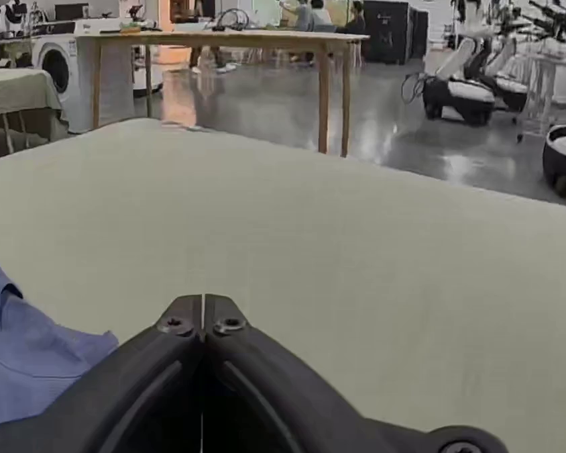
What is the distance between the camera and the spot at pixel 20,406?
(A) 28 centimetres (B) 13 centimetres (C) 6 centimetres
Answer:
(A)
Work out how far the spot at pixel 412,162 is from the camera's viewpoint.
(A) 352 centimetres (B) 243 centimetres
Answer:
(B)
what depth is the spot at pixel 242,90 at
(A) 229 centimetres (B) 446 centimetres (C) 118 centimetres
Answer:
(B)
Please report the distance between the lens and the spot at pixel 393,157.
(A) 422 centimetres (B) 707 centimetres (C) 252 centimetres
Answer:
(C)
